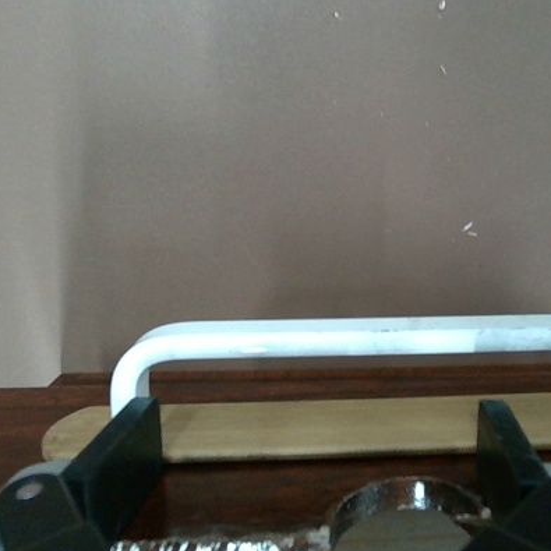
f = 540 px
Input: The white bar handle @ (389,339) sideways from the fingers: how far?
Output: 2.2 cm right, more or less.
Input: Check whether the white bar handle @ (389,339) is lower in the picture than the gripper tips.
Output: No.
